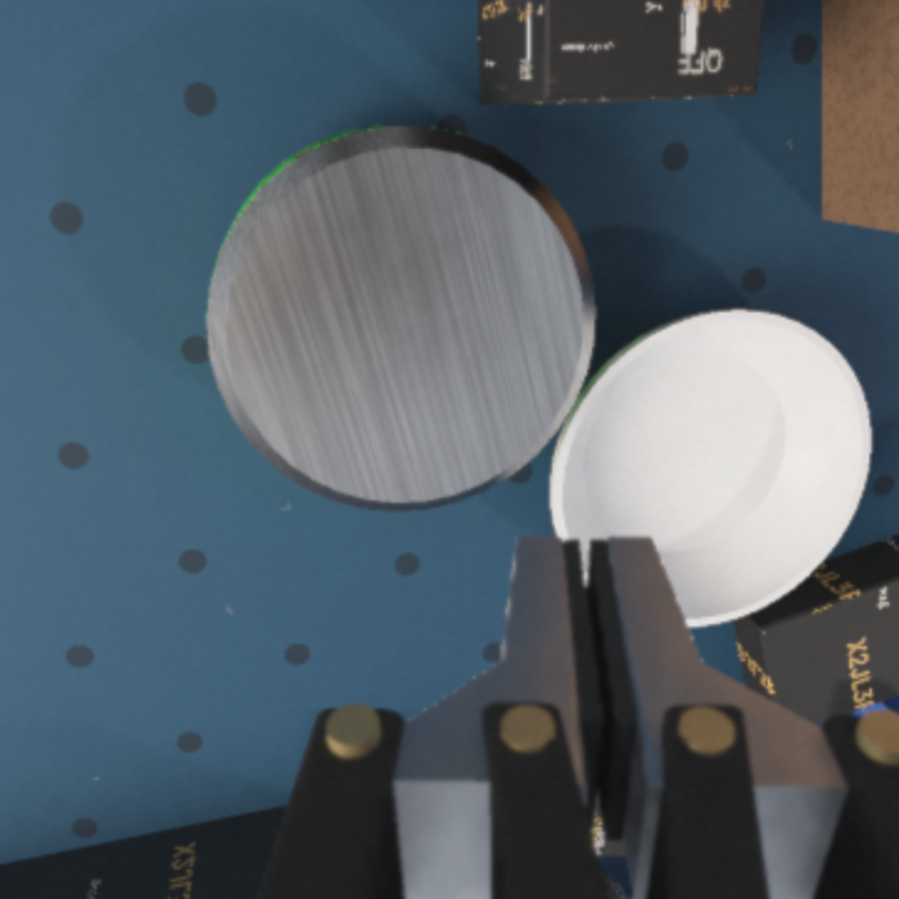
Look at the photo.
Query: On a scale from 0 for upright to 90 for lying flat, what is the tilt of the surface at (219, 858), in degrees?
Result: Around 0 degrees.
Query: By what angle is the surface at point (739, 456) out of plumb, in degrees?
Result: Around 90 degrees.
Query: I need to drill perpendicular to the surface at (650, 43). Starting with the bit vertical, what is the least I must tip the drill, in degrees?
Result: Around 0 degrees.
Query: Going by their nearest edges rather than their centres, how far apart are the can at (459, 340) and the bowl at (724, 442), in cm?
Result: Around 0.5 centimetres.
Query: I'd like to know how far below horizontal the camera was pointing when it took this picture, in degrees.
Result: Around 67 degrees.
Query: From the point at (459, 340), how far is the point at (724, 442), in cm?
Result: Around 9.4 centimetres.
